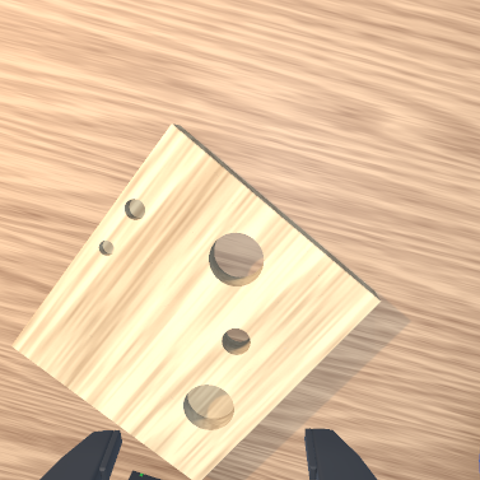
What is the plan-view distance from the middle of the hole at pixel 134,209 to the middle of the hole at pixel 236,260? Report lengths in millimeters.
64
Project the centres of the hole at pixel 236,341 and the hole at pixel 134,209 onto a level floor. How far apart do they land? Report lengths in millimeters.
98
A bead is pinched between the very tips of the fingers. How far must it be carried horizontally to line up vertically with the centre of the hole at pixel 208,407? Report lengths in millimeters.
76
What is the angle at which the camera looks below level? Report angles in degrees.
77
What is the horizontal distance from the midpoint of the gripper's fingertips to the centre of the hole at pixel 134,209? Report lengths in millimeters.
84
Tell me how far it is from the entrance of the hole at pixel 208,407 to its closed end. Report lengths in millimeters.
13
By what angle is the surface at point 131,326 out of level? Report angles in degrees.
0
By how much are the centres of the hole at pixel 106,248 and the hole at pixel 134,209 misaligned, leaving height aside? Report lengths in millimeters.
30
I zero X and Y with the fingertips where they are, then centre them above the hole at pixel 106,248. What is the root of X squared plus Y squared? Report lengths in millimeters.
89
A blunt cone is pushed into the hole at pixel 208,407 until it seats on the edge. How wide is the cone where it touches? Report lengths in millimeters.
33
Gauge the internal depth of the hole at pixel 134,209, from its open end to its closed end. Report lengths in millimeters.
8
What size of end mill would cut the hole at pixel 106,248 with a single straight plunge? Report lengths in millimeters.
9
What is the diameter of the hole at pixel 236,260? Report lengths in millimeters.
32
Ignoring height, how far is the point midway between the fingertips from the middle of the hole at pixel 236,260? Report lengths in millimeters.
27
